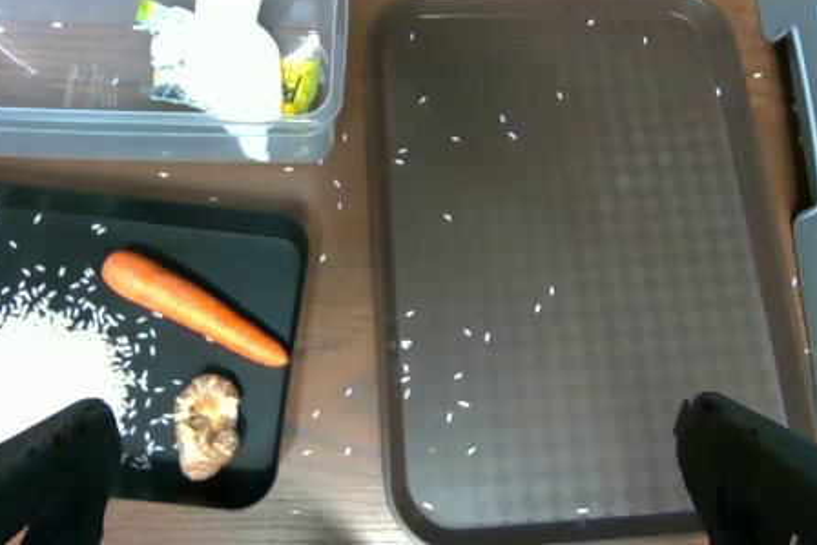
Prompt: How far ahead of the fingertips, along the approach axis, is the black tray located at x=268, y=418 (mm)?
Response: Around 229 mm

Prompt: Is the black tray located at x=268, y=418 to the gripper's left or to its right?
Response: Left

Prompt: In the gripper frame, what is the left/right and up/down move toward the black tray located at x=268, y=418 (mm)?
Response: Left: 89 mm, down: 226 mm

